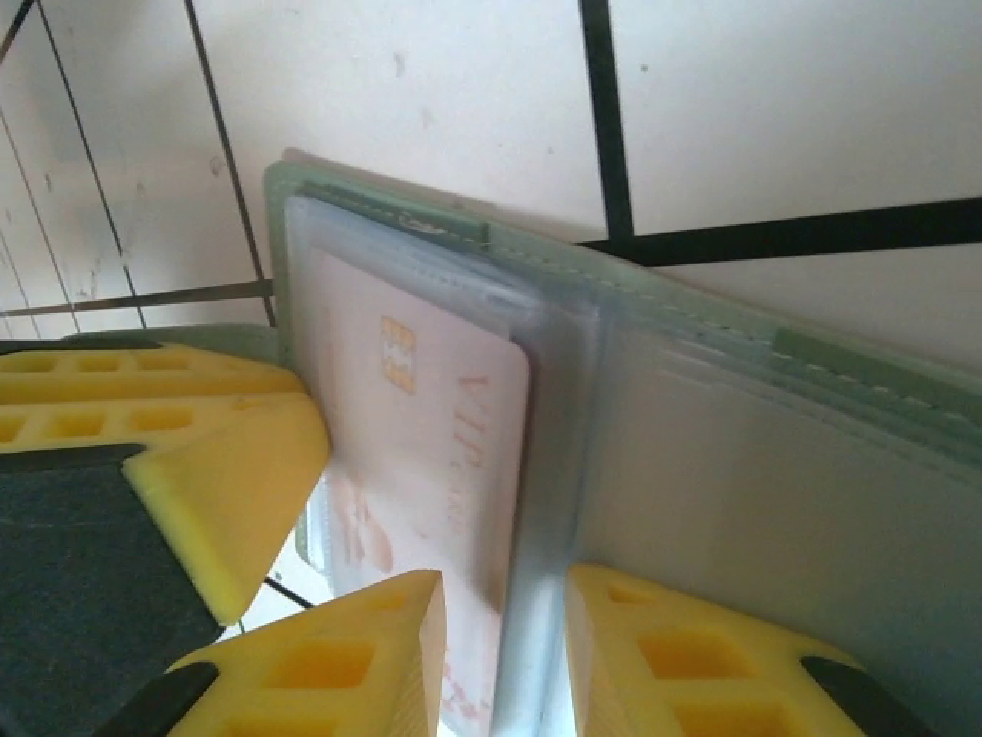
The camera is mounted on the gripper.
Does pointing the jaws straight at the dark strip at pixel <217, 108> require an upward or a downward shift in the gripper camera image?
up
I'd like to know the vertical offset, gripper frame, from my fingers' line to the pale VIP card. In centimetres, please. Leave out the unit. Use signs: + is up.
2.6
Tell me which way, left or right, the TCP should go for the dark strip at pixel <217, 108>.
left
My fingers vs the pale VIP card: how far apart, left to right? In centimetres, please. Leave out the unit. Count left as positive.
1.3
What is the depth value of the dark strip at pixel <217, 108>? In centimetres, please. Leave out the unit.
13.5
